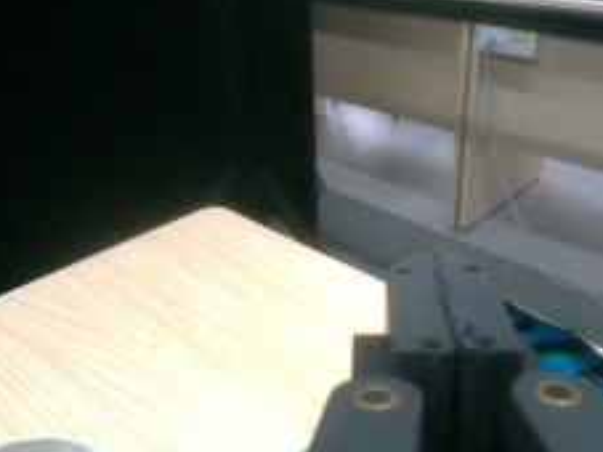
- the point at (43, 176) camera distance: 1.338 metres
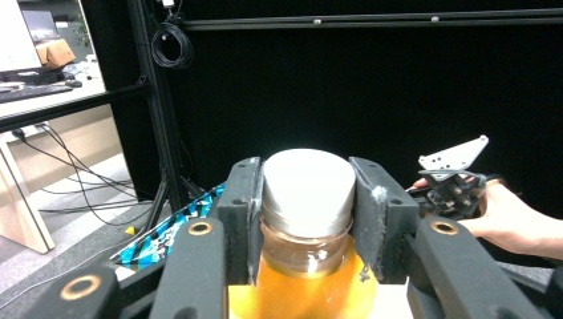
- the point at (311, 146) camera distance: 1.254 metres
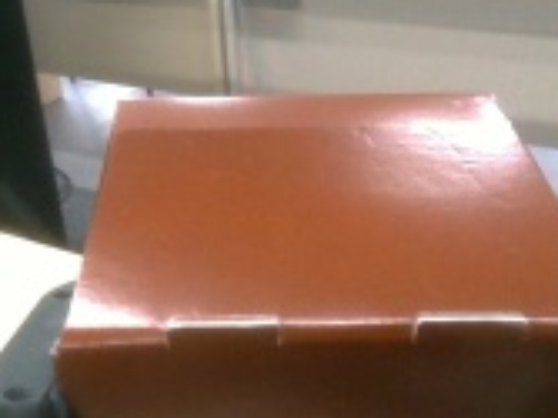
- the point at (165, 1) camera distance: 1.809 metres
